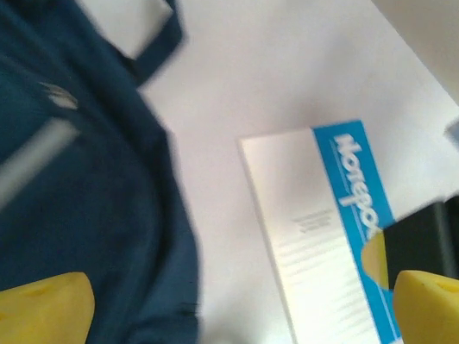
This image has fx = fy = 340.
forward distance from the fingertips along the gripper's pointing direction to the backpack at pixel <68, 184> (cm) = 6.6
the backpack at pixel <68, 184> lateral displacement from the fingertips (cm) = left: 8.0
